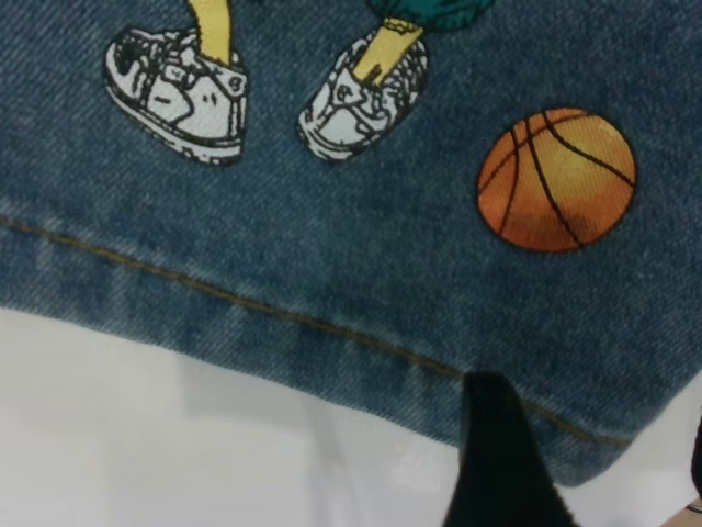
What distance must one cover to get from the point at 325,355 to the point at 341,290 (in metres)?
0.015

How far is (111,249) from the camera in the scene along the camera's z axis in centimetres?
13.5

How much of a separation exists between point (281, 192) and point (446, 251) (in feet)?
0.117

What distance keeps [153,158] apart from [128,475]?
80 mm

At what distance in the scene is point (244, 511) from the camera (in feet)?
0.557

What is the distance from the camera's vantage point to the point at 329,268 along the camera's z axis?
137 millimetres

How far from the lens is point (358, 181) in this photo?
13.4 centimetres

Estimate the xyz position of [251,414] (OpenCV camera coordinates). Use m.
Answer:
(-0.025, 0.033, 0.158)

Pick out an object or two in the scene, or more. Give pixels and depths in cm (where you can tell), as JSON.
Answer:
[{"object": "hem", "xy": [275, 320], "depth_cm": 14.0}, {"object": "orange ball", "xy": [556, 180]}]

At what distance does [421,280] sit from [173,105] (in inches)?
2.33

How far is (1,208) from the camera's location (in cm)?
13.2

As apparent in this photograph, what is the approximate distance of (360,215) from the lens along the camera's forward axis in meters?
0.135

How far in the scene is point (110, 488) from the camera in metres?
0.165

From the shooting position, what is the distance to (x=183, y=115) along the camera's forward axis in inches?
5.05

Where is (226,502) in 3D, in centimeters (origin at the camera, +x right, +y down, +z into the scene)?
(-3.3, 5.7, 16.8)
